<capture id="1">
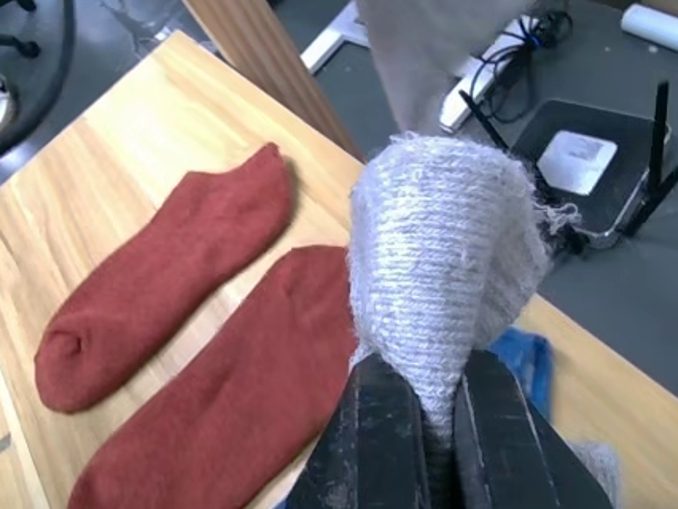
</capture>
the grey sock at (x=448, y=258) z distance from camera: 8.5 cm
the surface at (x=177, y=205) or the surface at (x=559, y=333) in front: The surface at (x=559, y=333)
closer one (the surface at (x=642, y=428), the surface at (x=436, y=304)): The surface at (x=436, y=304)
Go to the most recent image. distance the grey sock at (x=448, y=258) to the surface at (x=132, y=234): 35.0 cm
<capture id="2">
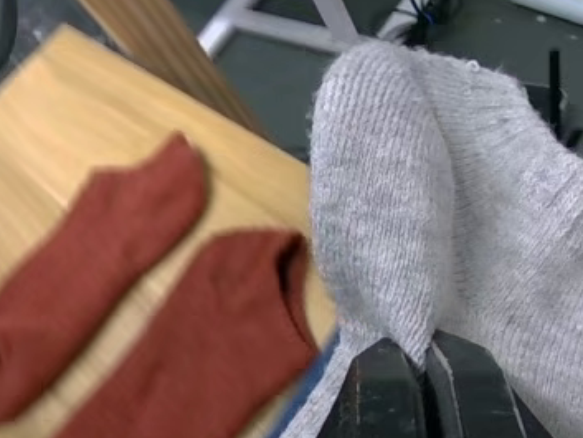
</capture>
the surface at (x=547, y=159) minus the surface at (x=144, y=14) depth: -38.5 cm
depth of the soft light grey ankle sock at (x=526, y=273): 11.0 cm
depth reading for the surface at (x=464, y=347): 8.8 cm
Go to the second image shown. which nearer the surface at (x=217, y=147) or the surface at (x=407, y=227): The surface at (x=407, y=227)
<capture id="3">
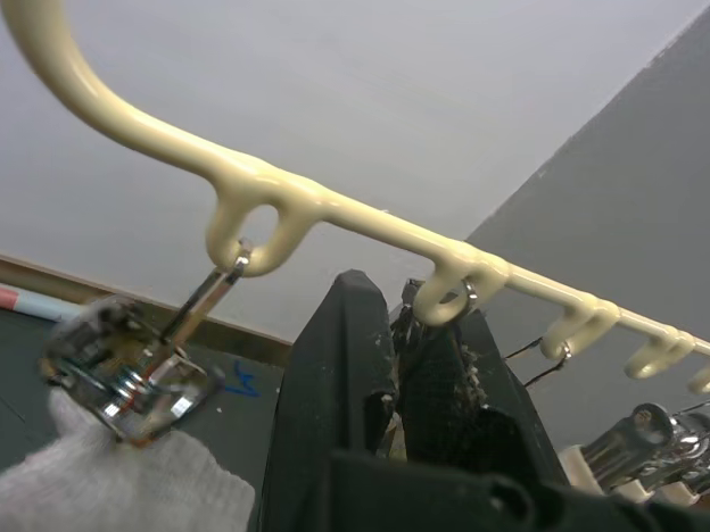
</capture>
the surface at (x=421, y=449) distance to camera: 6.9 cm
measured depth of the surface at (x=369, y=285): 8.3 cm
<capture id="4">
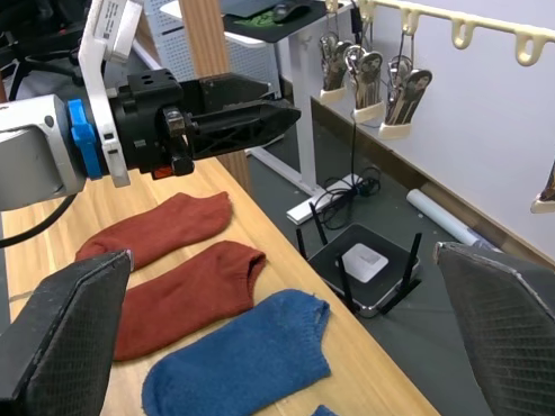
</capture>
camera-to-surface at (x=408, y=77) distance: 27.4 cm
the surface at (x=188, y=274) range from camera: 46.1 cm
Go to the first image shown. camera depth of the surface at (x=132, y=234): 40.3 cm
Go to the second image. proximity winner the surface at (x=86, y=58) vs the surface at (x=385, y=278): The surface at (x=385, y=278)
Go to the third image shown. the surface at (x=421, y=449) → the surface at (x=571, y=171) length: 94.5 cm
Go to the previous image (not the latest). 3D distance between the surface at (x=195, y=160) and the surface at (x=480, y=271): 5.3 cm
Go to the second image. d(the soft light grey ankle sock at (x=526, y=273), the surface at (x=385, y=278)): 2.8 cm
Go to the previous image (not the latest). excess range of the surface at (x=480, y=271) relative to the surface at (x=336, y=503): 3.7 cm
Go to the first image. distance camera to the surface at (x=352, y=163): 35.4 cm
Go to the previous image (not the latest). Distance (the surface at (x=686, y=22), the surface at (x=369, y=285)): 106.8 cm
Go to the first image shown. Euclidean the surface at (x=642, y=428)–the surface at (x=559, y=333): 5.0 cm
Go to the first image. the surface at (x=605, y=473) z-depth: 9.4 cm
